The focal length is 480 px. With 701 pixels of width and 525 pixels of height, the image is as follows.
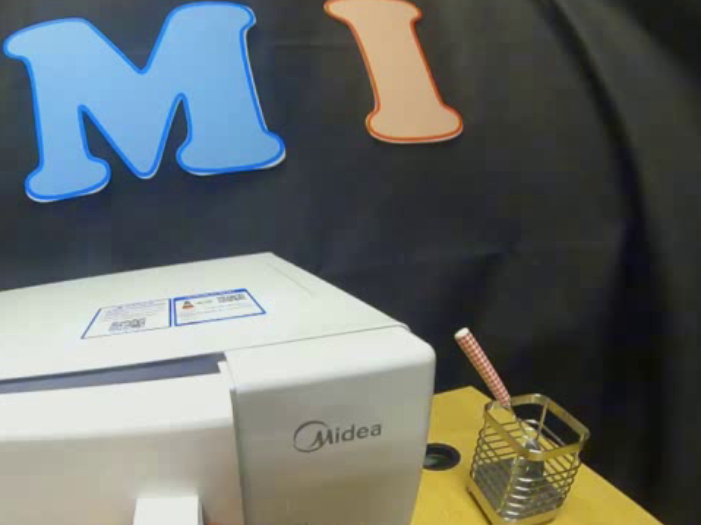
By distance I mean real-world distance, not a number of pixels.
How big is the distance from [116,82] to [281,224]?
297 mm

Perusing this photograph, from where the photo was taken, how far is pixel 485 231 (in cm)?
66.2

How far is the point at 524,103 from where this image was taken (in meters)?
0.648

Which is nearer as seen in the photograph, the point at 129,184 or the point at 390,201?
the point at 129,184

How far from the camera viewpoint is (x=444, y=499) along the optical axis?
0.401 metres

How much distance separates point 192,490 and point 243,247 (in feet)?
1.588

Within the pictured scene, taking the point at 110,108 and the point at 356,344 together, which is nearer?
the point at 356,344

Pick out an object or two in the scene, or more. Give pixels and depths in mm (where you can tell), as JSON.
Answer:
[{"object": "sticker label", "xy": [182, 312]}, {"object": "wire-mesh holder", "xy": [526, 462]}, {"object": "striped straw", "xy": [482, 366], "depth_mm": 397}, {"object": "black cloth wall", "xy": [539, 221], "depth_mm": 662}, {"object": "control panel", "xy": [330, 484], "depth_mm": 152}]

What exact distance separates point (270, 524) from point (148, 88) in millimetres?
573

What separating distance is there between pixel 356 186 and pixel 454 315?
0.782 ft

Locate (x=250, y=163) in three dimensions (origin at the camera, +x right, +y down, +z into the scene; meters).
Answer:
(-0.116, -0.144, 0.581)

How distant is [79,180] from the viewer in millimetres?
515

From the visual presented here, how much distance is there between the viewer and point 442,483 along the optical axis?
0.429 meters

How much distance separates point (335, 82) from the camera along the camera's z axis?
606 millimetres

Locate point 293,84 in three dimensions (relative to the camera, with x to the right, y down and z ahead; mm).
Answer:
(-54, -267, 590)

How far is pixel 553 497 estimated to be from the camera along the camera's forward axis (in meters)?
0.348

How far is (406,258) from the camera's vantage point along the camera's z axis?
2.113 feet

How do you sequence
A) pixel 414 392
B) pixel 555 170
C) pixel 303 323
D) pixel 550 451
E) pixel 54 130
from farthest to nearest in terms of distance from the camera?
pixel 555 170
pixel 54 130
pixel 550 451
pixel 303 323
pixel 414 392
